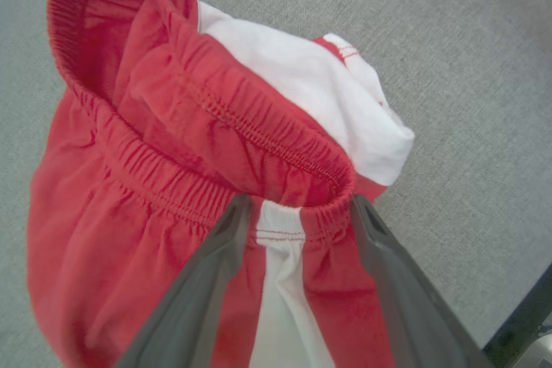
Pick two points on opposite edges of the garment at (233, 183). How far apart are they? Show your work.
Real span ~ 16.9 cm
Edges: (32, 183), (390, 183)
Apparent span = 390 - 32 = 358 px
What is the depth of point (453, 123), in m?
0.130
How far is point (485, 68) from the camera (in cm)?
13.2
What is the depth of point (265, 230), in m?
0.103
